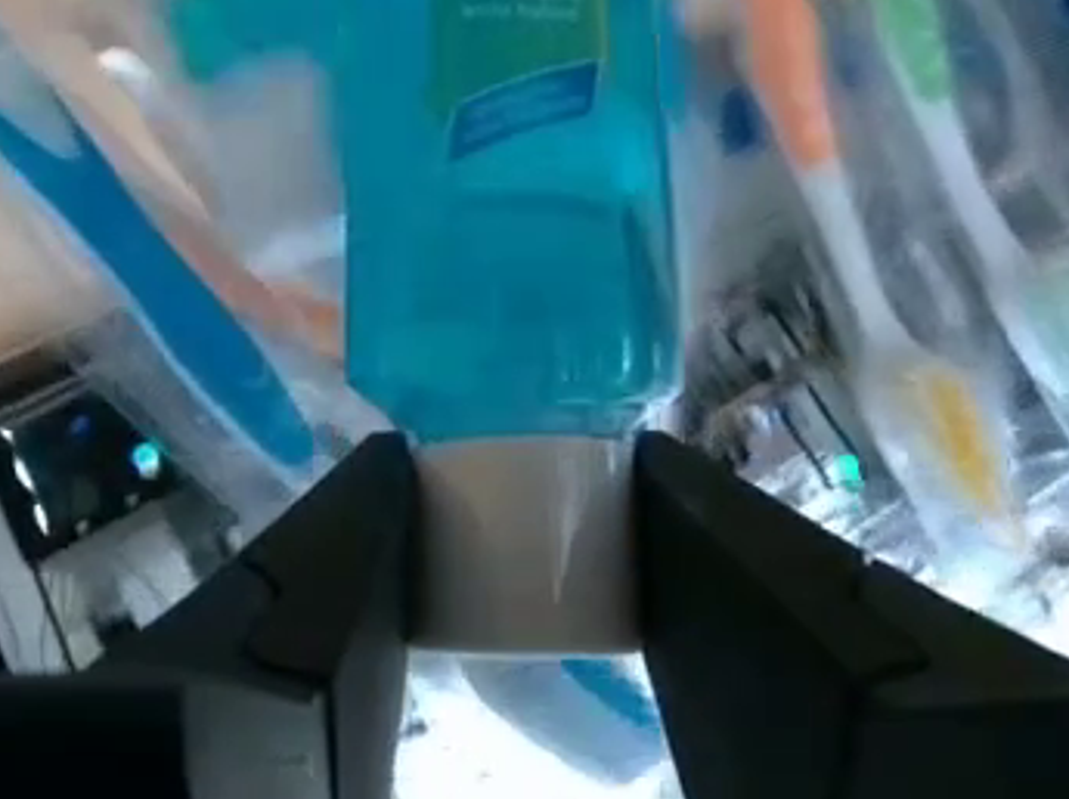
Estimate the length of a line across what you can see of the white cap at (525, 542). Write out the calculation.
Physical size ≈ 1.9 cm
Edge pixels: (525, 438), (525, 651)
Size in pixels = 651 - 438 = 213 px
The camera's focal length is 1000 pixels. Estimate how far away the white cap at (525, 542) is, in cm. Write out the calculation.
Distance = focal length * physical size / size in pixels = 1000 * 1.9 / 213 = 8.9 cm
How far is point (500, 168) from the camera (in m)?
0.095
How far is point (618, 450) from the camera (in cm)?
9.3
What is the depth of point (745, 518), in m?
0.081
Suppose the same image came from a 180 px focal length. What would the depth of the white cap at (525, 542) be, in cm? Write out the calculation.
Distance = focal length * physical size / size in pixels = 180 * 1.9 / 213 = 1.6 cm
